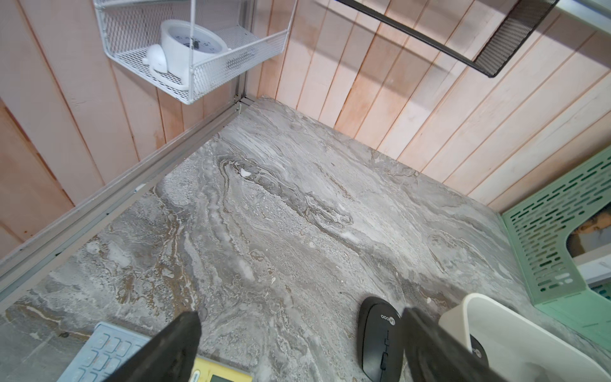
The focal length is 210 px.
Please report the distance between the lens and the black mouse at (378, 337). Use inches. Just the number.
Answer: 10.5
What would it take, sideways and vertically, for the arm to point at the black mouse at (378, 337)? Use inches.
Answer: 3.9 to the right / 7.1 down
